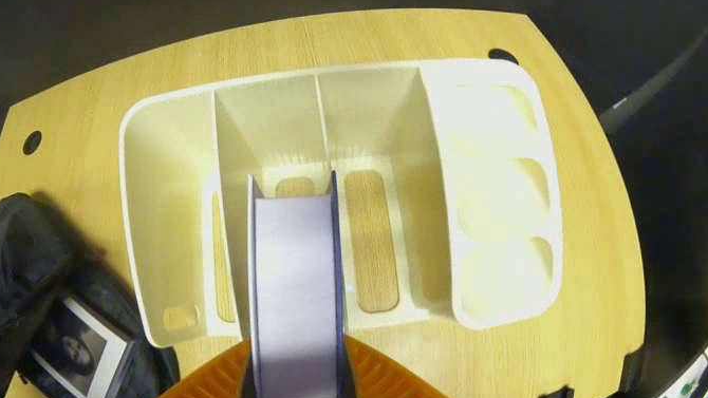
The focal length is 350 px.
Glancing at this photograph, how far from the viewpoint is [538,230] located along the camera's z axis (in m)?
0.232

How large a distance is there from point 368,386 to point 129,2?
527 millimetres

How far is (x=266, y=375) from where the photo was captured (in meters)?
0.110

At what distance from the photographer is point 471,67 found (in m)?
0.237

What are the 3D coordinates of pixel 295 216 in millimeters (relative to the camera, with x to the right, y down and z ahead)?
(-23, 8, 131)

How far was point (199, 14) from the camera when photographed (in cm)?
39.3

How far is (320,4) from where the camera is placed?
0.431 m

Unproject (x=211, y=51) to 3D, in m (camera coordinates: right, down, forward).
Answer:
(-0.213, -0.271, 0.458)

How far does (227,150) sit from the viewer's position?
0.833 feet

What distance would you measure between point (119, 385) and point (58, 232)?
0.803 feet

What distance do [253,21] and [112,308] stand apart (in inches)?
20.16

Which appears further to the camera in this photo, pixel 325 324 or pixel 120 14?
pixel 120 14

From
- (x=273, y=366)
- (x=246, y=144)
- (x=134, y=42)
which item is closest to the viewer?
(x=273, y=366)

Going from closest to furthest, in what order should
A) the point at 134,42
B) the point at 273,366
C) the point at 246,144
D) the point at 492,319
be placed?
the point at 273,366 < the point at 492,319 < the point at 246,144 < the point at 134,42

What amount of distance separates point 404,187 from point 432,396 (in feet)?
0.911

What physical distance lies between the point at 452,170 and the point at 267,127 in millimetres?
167

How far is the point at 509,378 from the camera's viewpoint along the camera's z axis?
326 mm

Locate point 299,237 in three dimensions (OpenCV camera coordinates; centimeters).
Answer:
(-2.1, 1.7, 12.9)

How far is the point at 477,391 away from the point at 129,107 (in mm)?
660

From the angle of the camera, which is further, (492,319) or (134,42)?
(134,42)

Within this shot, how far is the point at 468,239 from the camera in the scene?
0.764 feet

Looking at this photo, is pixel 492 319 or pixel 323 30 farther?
pixel 323 30

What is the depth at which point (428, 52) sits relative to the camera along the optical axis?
0.458m
